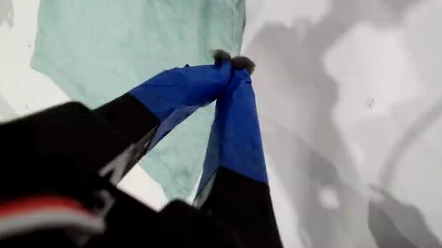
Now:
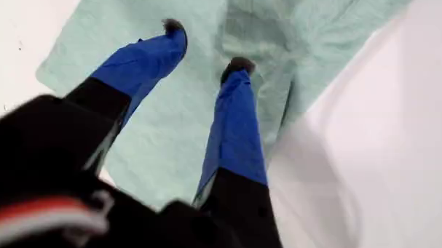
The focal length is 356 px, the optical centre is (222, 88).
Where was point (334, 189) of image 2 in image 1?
[300, 50]
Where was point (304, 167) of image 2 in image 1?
[267, 41]
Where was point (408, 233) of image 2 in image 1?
[391, 65]
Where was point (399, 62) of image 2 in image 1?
out of view
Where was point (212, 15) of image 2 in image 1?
out of view
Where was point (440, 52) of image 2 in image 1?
out of view
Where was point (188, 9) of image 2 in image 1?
out of view
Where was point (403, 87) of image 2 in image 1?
out of view
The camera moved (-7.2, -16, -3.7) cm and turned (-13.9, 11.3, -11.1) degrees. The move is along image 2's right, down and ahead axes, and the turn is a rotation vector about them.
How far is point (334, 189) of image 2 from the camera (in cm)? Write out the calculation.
Same point in image 1: (300, 50)
Lens distortion: small
With the camera's turn undone = (300, 50) rotated by (13.9, -11.3, 11.1) degrees = (245, -29)
Shift in y = -29 − 189 = -218 px
Pixels from centre = -29 − 88 = -117 px
Depth = (focal length × move down − pixels from centre × move ahead) ÷ shift = (356 × (-16) − (-117) × (-3.7)) ÷ (-218) = (-5696 − 432.9) ÷ (-218) = -6128.9 ÷ (-218) = 28.1 cm
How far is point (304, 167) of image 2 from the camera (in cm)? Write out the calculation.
Same point in image 1: (267, 41)
Lens distortion: small
With the camera's turn undone = (267, 41) rotated by (13.9, -11.3, 11.1) degrees = (215, -47)
Shift in y = -47 − 167 = -214 px
Pixels from centre = -47 − 88 = -135 px
Depth = (focal length × move down − pixels from centre × move ahead) ÷ shift = (356 × (-16) − (-135) × (-3.7)) ÷ (-214) = (-5696 − 499.5) ÷ (-214) = -6195.5 ÷ (-214) = 29.0 cm
